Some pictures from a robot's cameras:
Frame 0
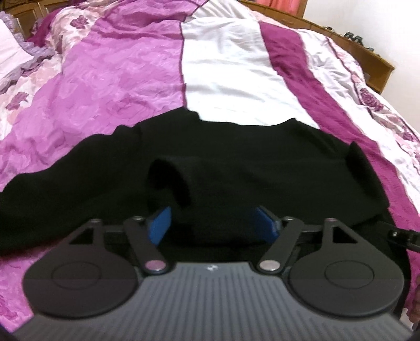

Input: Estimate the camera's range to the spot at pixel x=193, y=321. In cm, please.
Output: 3.7 centimetres
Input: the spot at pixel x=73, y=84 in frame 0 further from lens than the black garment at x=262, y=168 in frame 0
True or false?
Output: true
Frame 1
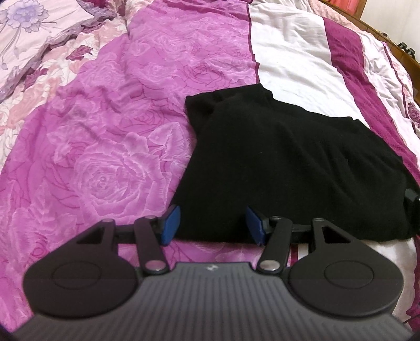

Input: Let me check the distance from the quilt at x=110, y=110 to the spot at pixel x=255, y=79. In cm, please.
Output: 29.1 centimetres
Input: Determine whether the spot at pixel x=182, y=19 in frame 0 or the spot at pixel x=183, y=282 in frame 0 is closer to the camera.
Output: the spot at pixel x=183, y=282 in frame 0
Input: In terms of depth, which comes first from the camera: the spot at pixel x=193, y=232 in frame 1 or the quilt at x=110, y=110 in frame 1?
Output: the spot at pixel x=193, y=232 in frame 1
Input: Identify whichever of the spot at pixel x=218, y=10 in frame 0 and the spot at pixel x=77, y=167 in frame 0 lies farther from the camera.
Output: the spot at pixel x=218, y=10 in frame 0
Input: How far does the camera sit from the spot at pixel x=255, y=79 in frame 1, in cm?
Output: 38.1 centimetres
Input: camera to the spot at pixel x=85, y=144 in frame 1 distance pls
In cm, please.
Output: 21.6 centimetres
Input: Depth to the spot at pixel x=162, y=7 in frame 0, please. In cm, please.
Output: 65.6 centimetres
